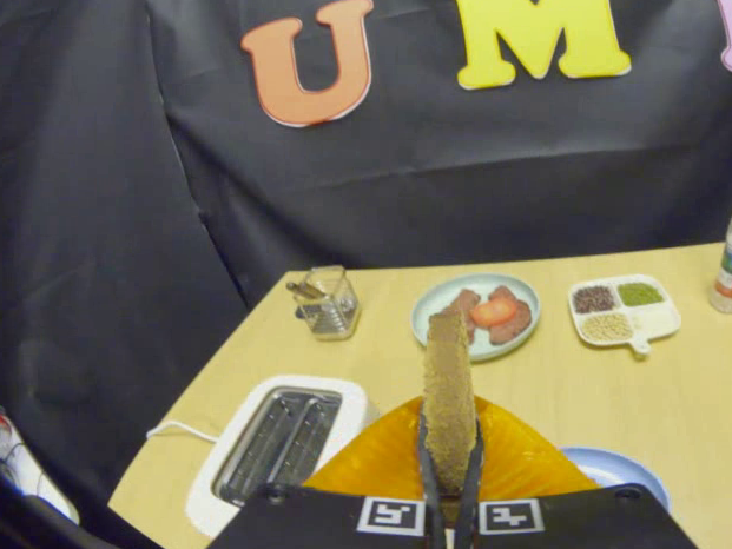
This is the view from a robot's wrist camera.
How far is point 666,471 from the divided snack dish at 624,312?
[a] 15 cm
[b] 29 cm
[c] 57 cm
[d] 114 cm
b
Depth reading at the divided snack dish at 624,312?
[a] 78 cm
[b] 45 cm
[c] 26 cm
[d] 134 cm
b
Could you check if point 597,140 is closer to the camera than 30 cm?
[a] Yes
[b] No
b
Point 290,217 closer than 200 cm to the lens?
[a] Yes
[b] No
a
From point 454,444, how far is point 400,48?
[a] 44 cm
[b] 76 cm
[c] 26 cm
b
